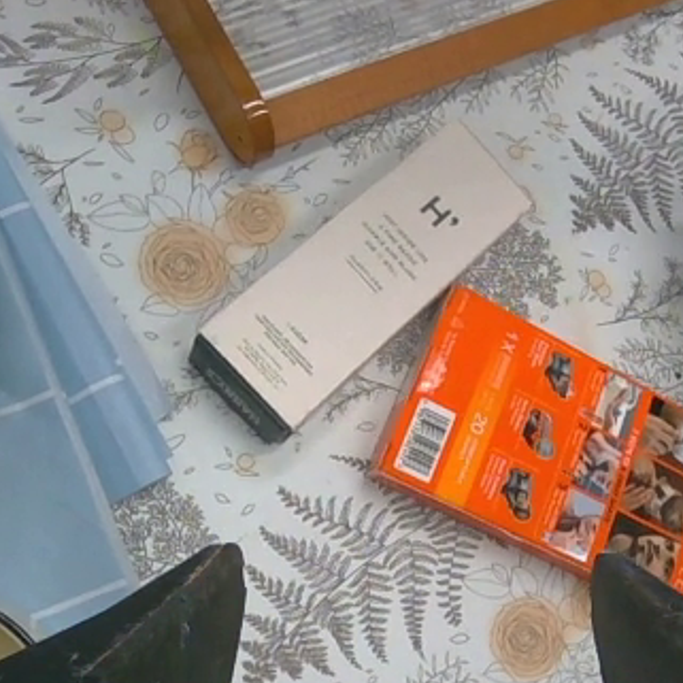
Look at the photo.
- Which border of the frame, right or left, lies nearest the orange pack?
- right
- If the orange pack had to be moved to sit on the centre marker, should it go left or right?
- left
